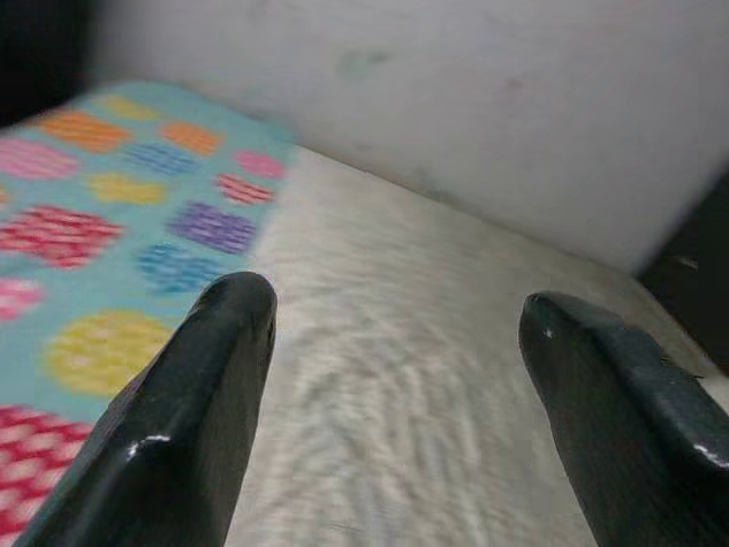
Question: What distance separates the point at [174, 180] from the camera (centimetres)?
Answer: 89.1

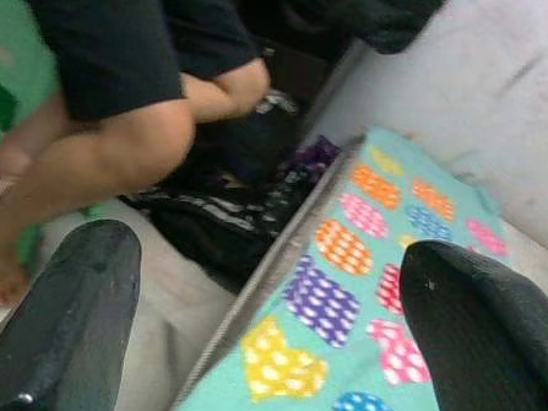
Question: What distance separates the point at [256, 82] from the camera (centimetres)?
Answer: 98.4

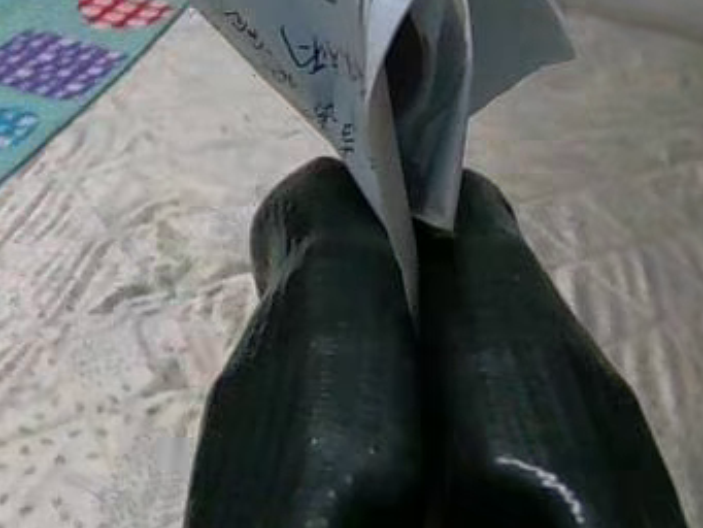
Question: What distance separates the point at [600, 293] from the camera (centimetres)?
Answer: 76.2

